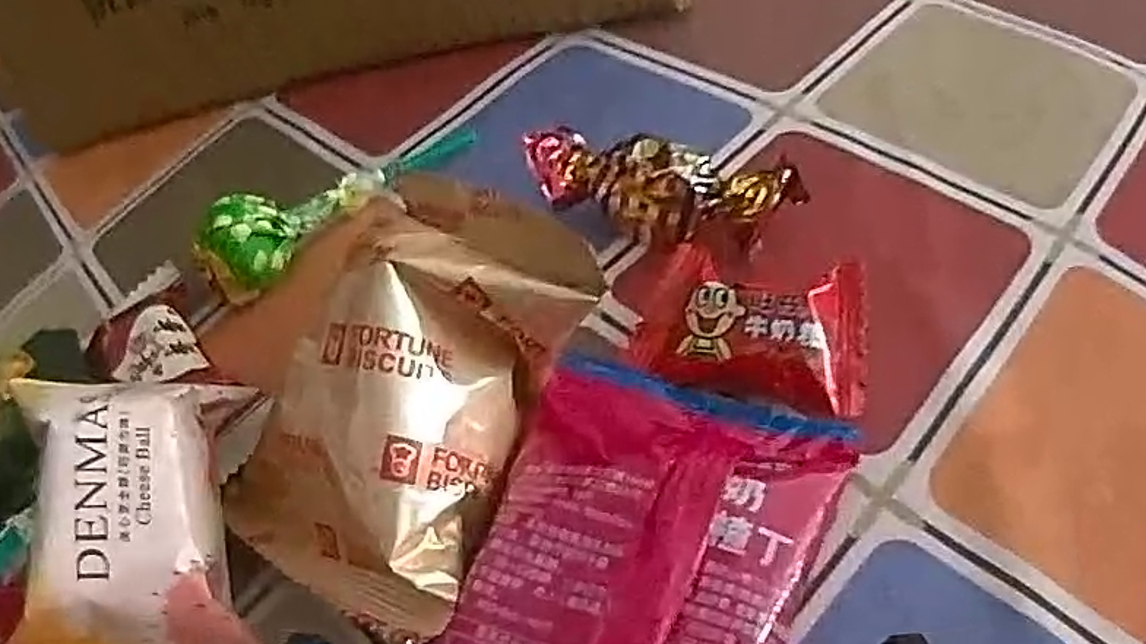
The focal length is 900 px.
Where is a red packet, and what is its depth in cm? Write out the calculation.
Pixel: (725, 335)
Edge pixels: (642, 319), (866, 341)
Apparent span = √((866 − 642)² + (341 − 319)²) = 225 px
Real span ≈ 4.1 cm
Distance = focal length × real span / apparent span = 900 × 4.1 / 225 = 16.4 cm
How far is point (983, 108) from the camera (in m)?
0.20
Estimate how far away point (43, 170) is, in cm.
28.0
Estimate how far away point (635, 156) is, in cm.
17.8
